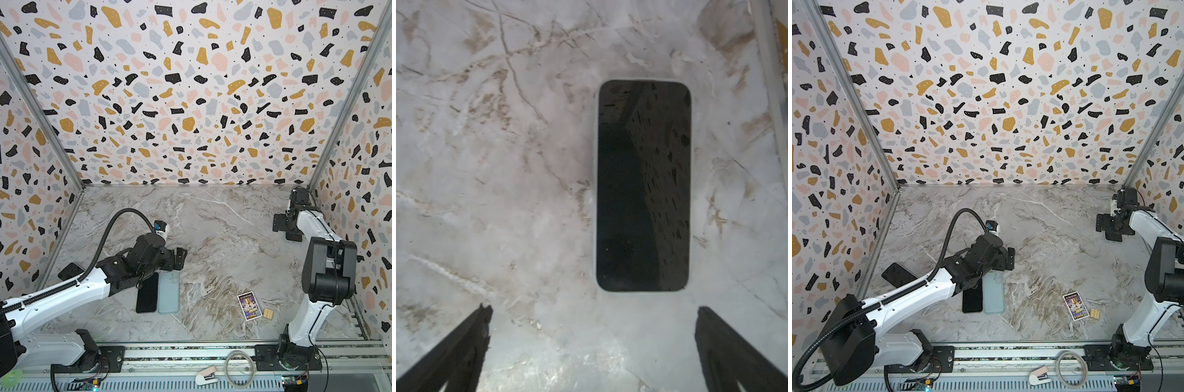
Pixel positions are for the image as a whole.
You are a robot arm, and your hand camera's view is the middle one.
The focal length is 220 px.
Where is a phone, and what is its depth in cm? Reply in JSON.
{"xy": [643, 184], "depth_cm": 16.4}
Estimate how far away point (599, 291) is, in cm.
17.0
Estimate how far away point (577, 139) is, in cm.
17.2
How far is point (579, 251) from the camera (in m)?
0.17
